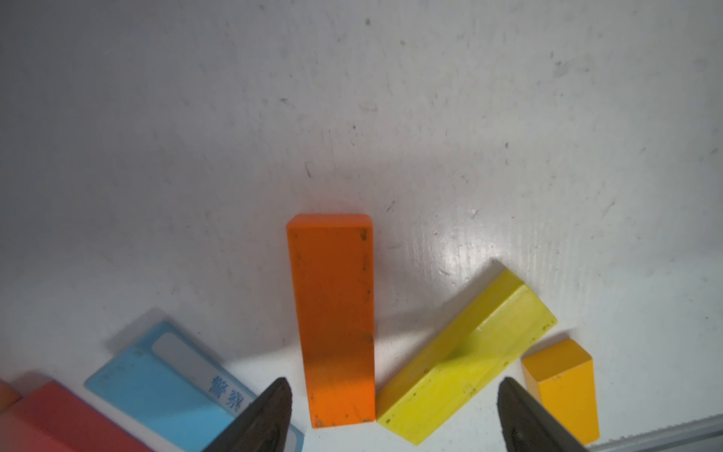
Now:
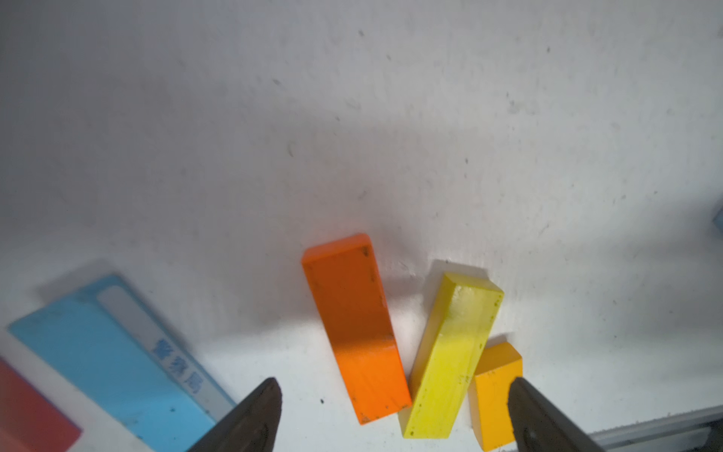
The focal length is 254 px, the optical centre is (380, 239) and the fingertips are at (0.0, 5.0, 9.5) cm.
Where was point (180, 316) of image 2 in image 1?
[229, 351]
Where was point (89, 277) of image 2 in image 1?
[145, 326]
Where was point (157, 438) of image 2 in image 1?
out of view
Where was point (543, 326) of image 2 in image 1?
[613, 317]
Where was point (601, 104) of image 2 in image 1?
[680, 38]
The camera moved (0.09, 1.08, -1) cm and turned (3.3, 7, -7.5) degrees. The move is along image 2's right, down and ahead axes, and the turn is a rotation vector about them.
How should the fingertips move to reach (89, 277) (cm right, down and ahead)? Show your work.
Same point in image 1: (145, 326)
Lens distortion: small, but non-square pixels can throw off triangulation
Estimated depth ~ 10.0 cm
Right of the camera = (x - centre x) * depth / focal length = (89 - 380) * 10.0 / 254 = -11.5 cm
Down from the camera = (y - centre y) * depth / focal length = (277 - 239) * 10.0 / 254 = 1.5 cm
From the fingertips = (right, down, depth) - fingertips = (-11.5, 1.5, 10.0) - (0.0, 5.0, 9.5) = (-11.5, -3.5, 0.5) cm
Between the fingers? no
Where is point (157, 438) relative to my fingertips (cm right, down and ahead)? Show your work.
Same point in image 1: out of view, so can't triangulate
Estimated depth ~ 11.2 cm
Right of the camera ~ -9.9 cm
Down from the camera ~ 8.2 cm
From the fingertips = (right, down, depth) - fingertips = (-9.9, 8.2, 11.2) - (0.0, 5.0, 9.5) = (-9.9, 3.2, 1.7) cm
Between the fingers? no
